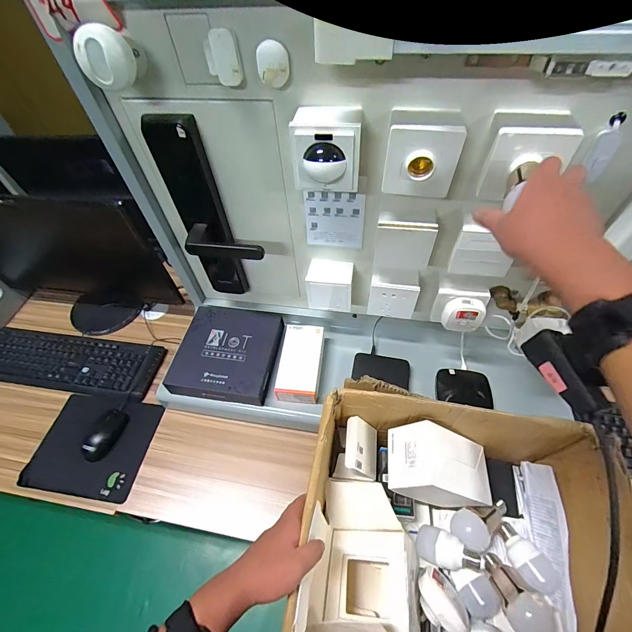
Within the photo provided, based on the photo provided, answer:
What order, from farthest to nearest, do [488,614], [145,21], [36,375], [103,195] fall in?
[103,195] → [36,375] → [488,614] → [145,21]

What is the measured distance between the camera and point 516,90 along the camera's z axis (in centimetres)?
39.2

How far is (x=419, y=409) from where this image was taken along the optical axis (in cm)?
50.7

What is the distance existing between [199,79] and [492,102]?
0.374 meters

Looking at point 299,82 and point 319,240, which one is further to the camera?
point 319,240

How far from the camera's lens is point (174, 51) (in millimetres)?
422

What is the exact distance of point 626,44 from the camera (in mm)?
297

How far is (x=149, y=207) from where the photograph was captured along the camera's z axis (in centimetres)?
62.0

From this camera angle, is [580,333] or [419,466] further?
[419,466]

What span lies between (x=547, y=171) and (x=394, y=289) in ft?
1.003

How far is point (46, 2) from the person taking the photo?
389 millimetres

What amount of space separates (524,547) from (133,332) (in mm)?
932

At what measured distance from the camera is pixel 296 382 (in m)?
0.661

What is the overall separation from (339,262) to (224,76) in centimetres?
33.5

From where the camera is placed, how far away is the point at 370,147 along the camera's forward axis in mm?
470

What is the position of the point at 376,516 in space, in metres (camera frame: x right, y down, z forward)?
(0.090, 0.298, 0.495)

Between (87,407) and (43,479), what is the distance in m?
0.158

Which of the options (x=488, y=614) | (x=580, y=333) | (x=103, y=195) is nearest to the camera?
(x=580, y=333)

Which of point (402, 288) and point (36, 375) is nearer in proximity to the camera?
point (402, 288)

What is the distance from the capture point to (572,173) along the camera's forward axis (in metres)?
0.315

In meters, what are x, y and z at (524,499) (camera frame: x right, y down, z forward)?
(0.359, 0.315, 0.573)

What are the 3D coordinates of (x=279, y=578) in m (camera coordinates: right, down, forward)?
(-0.039, 0.279, 0.355)

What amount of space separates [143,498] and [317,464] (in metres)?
0.431
